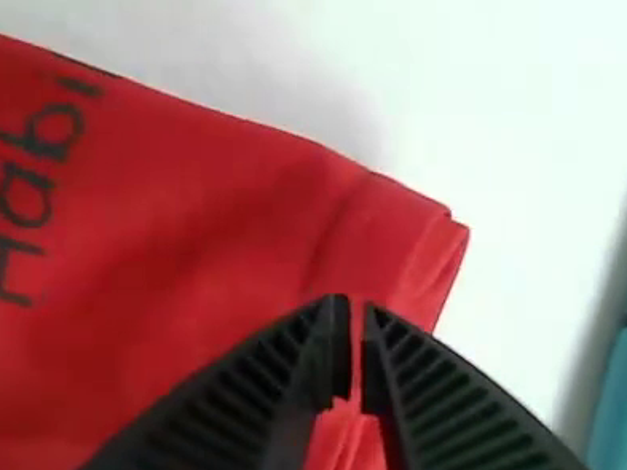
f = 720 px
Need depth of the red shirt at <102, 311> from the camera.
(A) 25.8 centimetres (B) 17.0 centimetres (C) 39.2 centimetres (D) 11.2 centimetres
B

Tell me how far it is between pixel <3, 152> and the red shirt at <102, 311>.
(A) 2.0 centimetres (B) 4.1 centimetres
B

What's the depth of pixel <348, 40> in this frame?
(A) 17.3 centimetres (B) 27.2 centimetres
A

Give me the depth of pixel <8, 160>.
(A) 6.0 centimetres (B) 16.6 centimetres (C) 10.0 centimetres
B

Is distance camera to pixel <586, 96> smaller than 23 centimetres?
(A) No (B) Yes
B

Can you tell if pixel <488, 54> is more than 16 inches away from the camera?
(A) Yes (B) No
B

